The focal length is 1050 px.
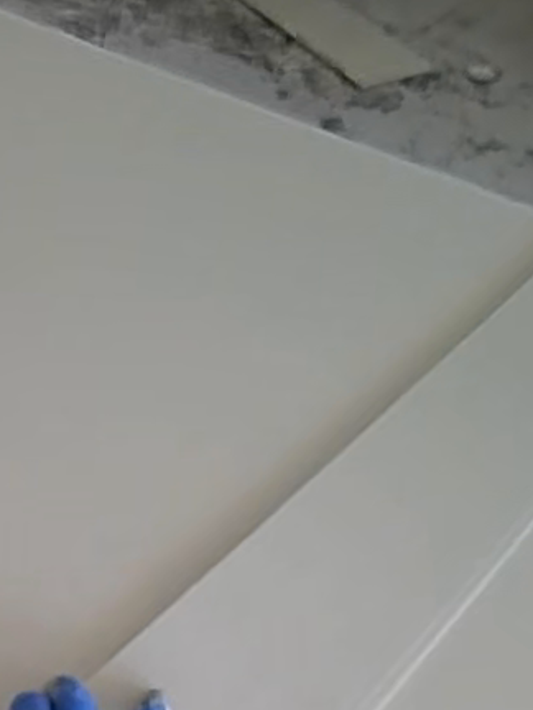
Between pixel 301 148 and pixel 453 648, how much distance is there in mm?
653

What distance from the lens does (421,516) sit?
68.4 centimetres

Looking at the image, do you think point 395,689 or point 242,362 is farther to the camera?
point 242,362

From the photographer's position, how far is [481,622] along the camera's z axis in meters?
0.644

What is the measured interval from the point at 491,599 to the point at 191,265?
615 millimetres

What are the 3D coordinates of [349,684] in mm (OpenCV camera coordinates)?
(47, 188, 595)

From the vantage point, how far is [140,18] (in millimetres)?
1806

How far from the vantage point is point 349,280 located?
111.0 cm

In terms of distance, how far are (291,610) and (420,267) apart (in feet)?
1.636

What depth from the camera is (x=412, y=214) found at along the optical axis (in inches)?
40.68

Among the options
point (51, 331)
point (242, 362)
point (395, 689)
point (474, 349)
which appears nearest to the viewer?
point (395, 689)

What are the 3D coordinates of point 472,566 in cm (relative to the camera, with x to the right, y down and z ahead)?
(13.0, 13.3, 66.2)

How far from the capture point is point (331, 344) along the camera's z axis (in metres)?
1.118

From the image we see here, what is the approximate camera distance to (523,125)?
1533 millimetres

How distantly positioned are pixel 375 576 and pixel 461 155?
93.0 centimetres

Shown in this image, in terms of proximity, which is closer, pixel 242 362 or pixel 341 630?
pixel 341 630

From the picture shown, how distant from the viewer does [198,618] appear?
1.988ft

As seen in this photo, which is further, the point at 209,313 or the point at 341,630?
the point at 209,313

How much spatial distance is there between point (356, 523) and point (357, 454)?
0.061 metres

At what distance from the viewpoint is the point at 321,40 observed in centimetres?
174.3

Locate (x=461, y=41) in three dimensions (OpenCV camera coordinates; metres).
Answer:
(0.305, -0.490, 1.675)

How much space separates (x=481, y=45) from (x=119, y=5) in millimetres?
617

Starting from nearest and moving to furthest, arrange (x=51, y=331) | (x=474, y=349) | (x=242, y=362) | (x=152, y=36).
(x=474, y=349)
(x=242, y=362)
(x=51, y=331)
(x=152, y=36)
